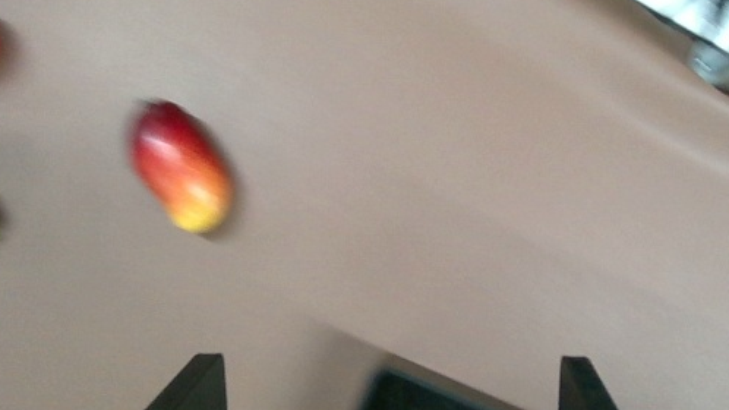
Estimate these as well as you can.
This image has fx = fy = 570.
Looking at the image, is the mango situated on the gripper's left or right? -> Left.
How far above or below the gripper's pointing line does the mango sit in the in-hand camera? -> Up 0.039 m.
How much more forward travel do the fingers need to be level with the mango? -> About 0.326 m.
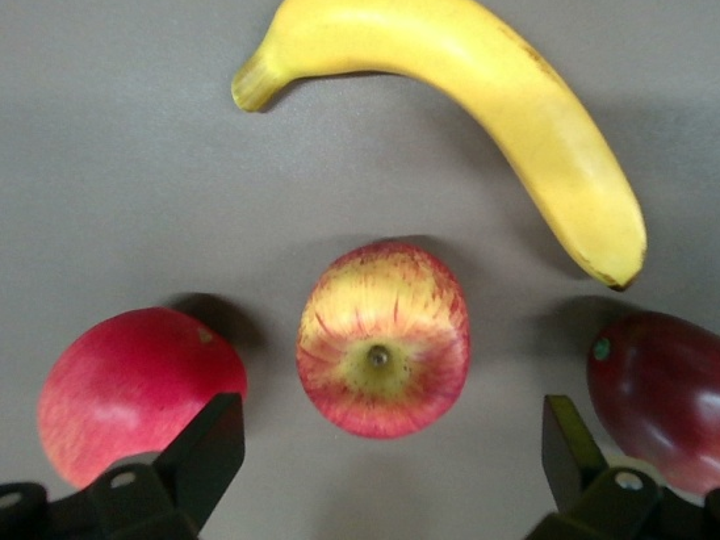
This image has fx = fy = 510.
Looking at the image, is the mango situated on the gripper's left or right? -> Right.
How far above or below the gripper's pointing line does the apple sit in the in-hand camera? -> Up 0.022 m.
How much more forward travel do the fingers need to be level with the banana? -> About 0.038 m.
